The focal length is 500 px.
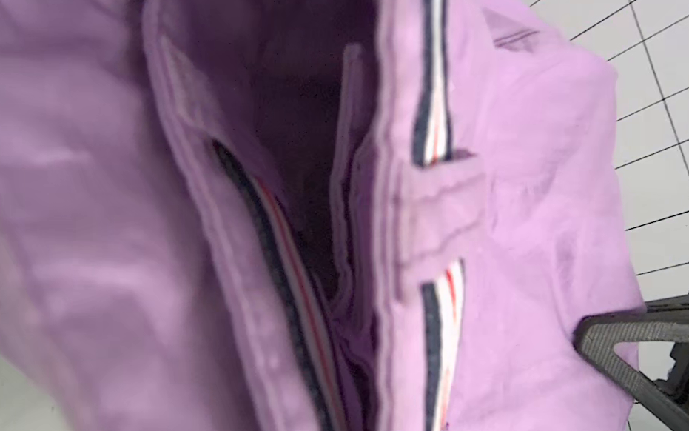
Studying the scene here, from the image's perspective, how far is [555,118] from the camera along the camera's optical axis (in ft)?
0.667

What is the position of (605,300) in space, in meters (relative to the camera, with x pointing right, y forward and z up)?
(0.112, 0.219, -0.035)

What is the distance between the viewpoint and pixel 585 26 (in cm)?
76.9

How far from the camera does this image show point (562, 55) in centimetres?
20.0

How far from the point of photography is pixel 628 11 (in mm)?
732

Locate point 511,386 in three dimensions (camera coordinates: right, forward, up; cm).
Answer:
(6.2, 18.9, -6.1)

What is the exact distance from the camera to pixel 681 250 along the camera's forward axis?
701 millimetres

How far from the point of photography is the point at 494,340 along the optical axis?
0.606 feet

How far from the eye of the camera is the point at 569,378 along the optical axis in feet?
0.683

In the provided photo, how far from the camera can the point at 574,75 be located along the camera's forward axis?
20.6 centimetres

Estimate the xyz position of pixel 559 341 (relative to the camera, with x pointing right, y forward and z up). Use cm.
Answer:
(8.8, 20.8, -4.9)

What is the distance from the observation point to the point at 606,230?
0.221 meters
